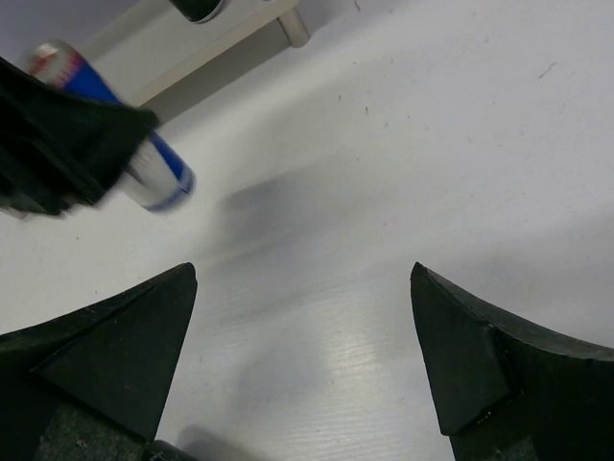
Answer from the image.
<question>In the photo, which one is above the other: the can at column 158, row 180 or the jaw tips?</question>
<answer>the can at column 158, row 180</answer>
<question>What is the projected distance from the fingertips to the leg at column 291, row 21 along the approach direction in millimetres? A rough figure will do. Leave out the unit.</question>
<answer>360</answer>
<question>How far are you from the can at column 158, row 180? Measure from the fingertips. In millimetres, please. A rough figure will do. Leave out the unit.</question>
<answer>172</answer>
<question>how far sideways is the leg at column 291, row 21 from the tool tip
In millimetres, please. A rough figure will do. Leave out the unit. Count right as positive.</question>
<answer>-24</answer>
